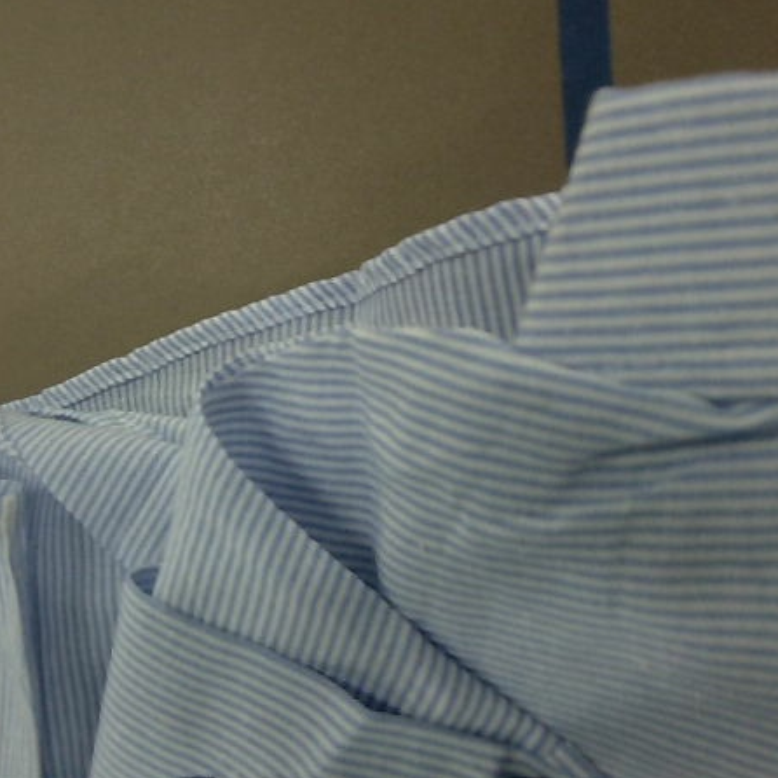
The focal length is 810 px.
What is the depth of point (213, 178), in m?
0.204
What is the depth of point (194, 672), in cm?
16.1
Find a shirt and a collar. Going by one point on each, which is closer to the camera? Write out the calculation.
Shirt: at (470, 513), depth: about 12.5 cm
Collar: at (695, 266), depth: about 10.2 cm
Depths: 10.2 < 12.5
Answer: collar
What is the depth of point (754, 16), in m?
0.154
